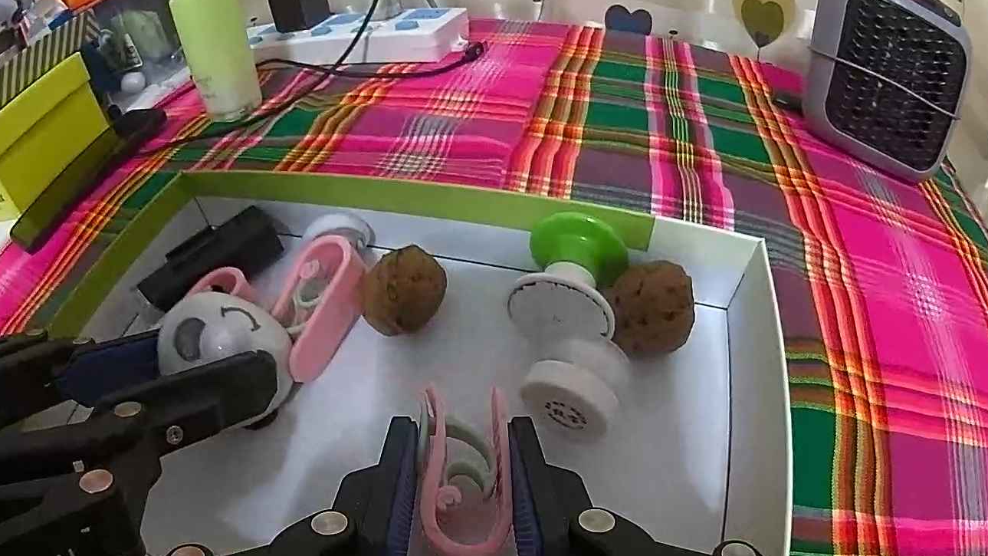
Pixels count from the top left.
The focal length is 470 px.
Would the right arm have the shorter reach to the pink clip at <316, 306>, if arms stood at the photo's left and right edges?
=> no
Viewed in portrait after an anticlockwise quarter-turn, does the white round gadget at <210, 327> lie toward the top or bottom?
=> bottom
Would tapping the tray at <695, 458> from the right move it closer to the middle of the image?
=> yes
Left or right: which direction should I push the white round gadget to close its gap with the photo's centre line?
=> right
